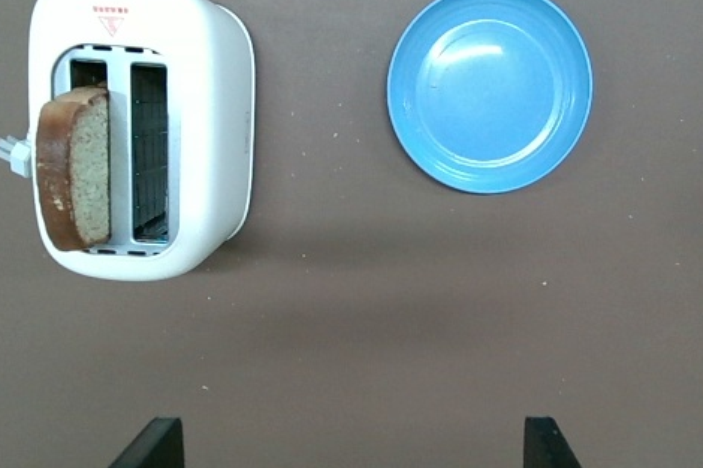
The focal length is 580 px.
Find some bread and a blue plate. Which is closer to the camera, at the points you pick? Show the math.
Bread: pixel (74, 121), depth ≈ 35.8 cm
Blue plate: pixel (488, 77), depth ≈ 57.2 cm
Compare the depths: 35.8 < 57.2
Closer to the camera: bread
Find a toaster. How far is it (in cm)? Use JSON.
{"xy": [169, 51], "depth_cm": 40.2}
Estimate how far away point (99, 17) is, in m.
0.393
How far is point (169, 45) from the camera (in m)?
0.401
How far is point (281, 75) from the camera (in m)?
0.567
